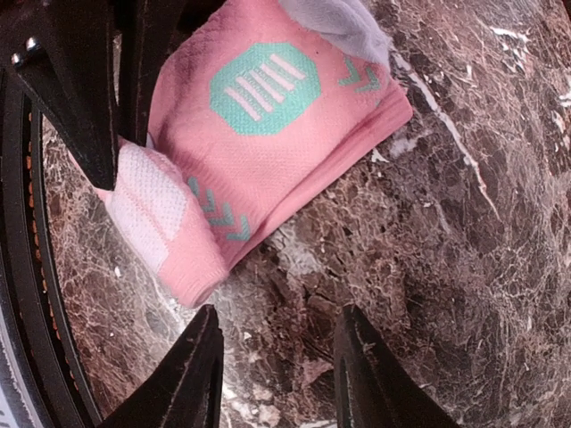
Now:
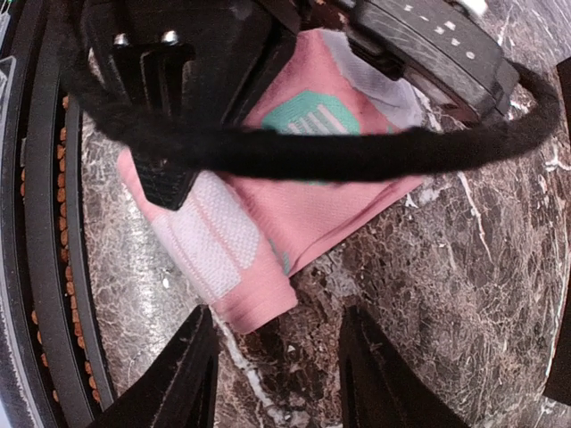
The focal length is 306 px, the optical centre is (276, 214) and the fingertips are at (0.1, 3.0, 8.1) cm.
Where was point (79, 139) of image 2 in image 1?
[41, 148]
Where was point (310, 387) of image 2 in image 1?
[275, 379]
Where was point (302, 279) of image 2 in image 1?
[250, 257]
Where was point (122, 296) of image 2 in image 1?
[83, 288]
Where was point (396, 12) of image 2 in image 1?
out of view
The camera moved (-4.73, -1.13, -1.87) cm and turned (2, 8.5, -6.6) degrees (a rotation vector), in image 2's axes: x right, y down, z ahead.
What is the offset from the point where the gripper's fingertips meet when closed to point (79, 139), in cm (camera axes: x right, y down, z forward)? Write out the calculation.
In image 1: (41, 148)
Lens distortion: too large to triangulate
Estimated depth ≈ 14.1 cm
Right of the camera ≈ -10.8 cm
Down from the camera ≈ -4.1 cm
From the fingertips = (right, down, depth) - fingertips = (-10.8, -4.1, 14.1) - (0.1, 3.0, 8.1) = (-10.9, -7.1, 6.0) cm
Between the fingers? no
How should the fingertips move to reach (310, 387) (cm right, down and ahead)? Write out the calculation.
In image 1: (275, 379)
Lens distortion: noticeable, but triangulation still works here
With the camera's turn undone = (275, 379) rotated by (-2, -8.5, 6.6) degrees = (208, 392)
Disparity in x = 208 - 310 = -102 px
Pixels from centre = 208 - 276 = -68 px
Depth = (focal length · move right - pixels from centre · move ahead) / disparity = (306 · (-4.73) - (-68) · (-1.87)) / (-102) = (-1447.38 - 127.16) / (-102) = -1574.54 / (-102) = 15.4 cm
Right of the camera ≈ 1.9 cm
Down from the camera ≈ 9.8 cm
From the fingertips = (right, down, depth) - fingertips = (1.9, 9.8, 15.4) - (0.1, 3.0, 8.1) = (1.8, 6.8, 7.3) cm
Between the fingers? no
